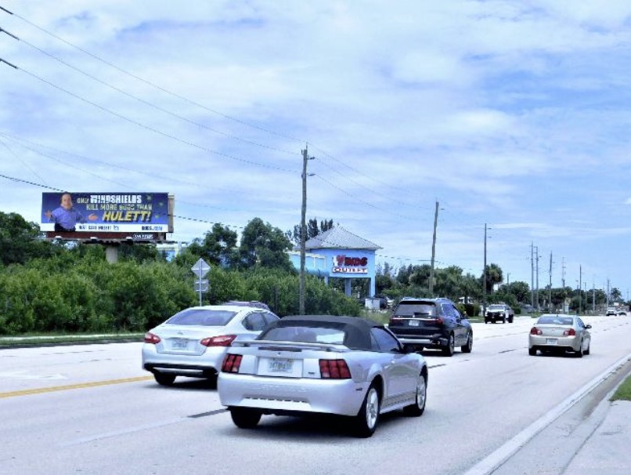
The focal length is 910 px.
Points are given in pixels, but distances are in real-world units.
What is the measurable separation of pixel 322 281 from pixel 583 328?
106 feet

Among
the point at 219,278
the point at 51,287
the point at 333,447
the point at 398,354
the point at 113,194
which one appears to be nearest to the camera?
the point at 333,447

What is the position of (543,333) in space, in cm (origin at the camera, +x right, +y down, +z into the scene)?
(733, 308, 2936)

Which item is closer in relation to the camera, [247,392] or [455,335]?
[247,392]

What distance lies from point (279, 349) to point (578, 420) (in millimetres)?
5204

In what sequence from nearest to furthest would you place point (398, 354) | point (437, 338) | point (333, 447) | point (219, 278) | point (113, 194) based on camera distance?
point (333, 447) < point (398, 354) < point (437, 338) < point (219, 278) < point (113, 194)

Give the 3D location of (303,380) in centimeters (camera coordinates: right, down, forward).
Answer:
(-14, 166, 1065)

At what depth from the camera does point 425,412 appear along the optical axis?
544 inches

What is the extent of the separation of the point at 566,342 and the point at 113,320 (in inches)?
973

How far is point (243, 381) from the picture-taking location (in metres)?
10.9

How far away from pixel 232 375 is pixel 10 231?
7083 cm

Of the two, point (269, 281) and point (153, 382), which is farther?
point (269, 281)

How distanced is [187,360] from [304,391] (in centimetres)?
569

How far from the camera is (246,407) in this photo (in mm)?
10922

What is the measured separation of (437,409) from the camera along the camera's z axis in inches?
562

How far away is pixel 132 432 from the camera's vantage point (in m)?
10.9

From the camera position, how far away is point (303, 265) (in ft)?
165

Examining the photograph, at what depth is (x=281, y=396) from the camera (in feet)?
35.0

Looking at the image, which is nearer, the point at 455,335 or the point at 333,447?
the point at 333,447

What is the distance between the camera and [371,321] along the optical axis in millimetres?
12430

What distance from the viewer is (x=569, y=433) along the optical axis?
1207cm

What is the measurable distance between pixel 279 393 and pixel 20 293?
1245 inches

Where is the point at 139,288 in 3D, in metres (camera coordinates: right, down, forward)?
(-9.18, 2.64, 47.75)
